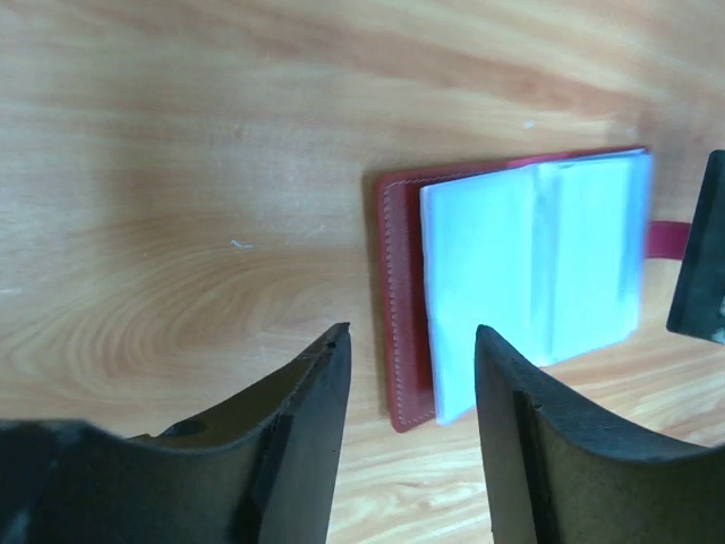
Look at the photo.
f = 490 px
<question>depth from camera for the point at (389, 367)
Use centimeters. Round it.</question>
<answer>~20 cm</answer>
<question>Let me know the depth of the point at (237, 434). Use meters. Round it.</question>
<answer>~0.07 m</answer>
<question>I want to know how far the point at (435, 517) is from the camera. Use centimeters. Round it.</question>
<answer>~23 cm</answer>
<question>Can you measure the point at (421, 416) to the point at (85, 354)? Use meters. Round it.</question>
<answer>~0.13 m</answer>
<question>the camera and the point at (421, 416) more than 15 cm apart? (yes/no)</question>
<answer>yes</answer>
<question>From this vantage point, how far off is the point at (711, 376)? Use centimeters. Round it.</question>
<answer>~33 cm</answer>
